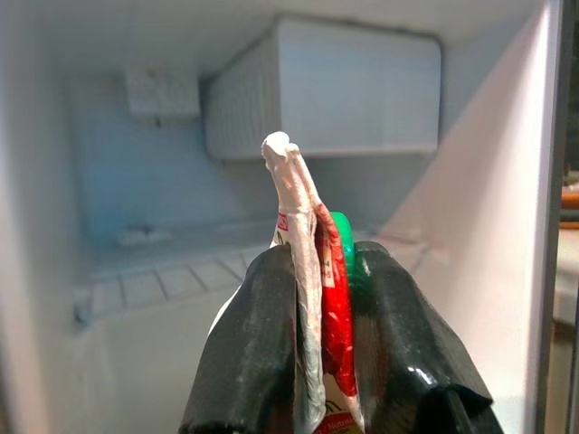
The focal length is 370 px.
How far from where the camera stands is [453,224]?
14.85 inches

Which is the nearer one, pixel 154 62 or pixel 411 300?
pixel 411 300

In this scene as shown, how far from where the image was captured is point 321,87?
0.295m

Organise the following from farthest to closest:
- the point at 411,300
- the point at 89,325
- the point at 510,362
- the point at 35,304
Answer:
the point at 510,362
the point at 89,325
the point at 35,304
the point at 411,300

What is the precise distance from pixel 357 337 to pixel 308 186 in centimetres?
3.2

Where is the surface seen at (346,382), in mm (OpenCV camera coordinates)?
(11, 33, 74)

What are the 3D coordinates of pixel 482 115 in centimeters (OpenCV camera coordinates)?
(17.6, -9.5, 33.5)

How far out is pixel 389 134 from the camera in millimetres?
338

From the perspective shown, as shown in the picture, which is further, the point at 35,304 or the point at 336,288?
the point at 35,304

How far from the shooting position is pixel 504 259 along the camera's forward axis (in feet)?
1.106

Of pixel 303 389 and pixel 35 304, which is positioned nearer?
pixel 303 389

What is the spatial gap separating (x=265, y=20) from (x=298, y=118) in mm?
76

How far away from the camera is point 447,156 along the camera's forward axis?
1.223 ft

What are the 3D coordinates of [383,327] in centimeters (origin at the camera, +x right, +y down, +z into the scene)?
(1.6, 1.9, 6.3)

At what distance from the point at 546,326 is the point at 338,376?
1.094 ft

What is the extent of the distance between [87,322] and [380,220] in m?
0.337

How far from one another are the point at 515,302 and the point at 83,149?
1.620 ft

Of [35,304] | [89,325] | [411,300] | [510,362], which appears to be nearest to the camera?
[411,300]

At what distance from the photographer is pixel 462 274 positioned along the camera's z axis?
375mm

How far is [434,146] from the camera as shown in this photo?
369mm

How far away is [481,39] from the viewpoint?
32.4 cm

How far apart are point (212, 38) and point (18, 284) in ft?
0.833

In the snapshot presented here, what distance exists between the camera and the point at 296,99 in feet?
0.939
